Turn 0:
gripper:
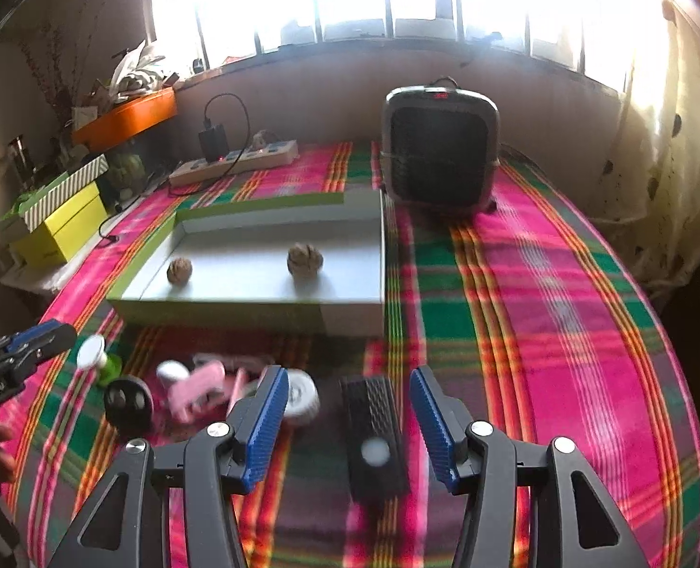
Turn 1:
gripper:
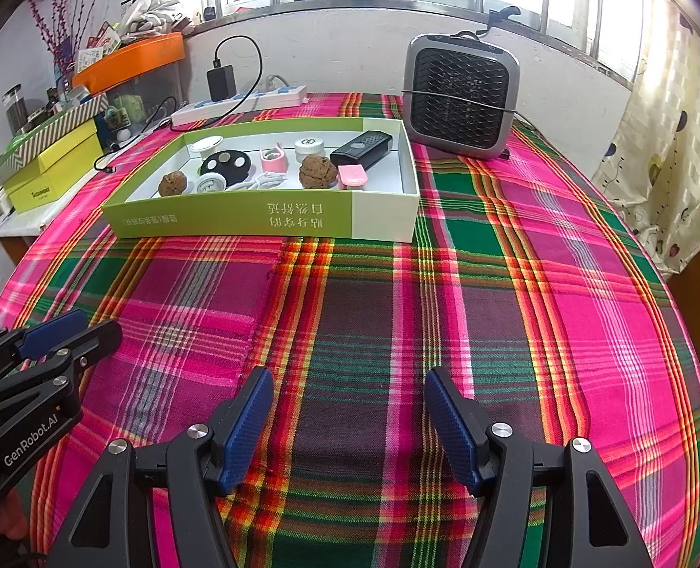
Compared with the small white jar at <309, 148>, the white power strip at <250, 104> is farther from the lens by 0.173 metres.
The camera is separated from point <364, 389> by 0.120 metres.
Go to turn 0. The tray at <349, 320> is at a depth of 0.181 metres.
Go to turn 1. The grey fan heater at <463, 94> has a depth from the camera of 0.227 metres.
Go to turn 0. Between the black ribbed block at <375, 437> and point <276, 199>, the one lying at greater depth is point <276, 199>.
